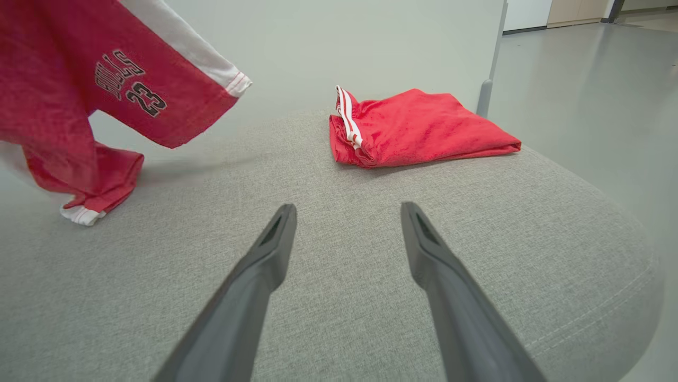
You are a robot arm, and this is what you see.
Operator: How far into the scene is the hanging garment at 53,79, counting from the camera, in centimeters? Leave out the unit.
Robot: 21.4
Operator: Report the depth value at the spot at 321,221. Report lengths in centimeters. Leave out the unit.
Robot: 24.2
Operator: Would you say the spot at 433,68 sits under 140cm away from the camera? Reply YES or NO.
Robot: YES
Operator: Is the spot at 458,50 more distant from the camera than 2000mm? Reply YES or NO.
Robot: NO
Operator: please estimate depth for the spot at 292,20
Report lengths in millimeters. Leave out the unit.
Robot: 662
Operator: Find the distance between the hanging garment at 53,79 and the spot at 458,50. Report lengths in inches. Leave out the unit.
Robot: 37.6
